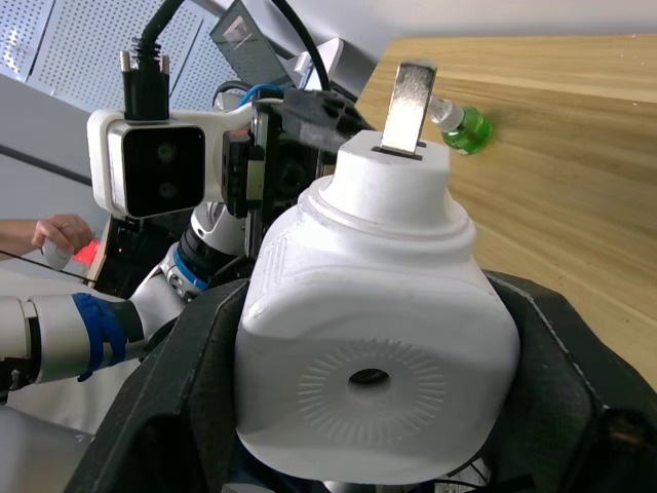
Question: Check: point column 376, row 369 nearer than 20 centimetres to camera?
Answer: Yes

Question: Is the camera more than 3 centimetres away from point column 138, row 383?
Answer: Yes

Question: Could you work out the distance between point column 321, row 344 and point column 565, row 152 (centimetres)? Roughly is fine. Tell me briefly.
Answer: My estimate is 36 centimetres.

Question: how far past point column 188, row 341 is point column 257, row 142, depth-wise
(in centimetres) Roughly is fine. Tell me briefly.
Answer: Just about 11 centimetres.

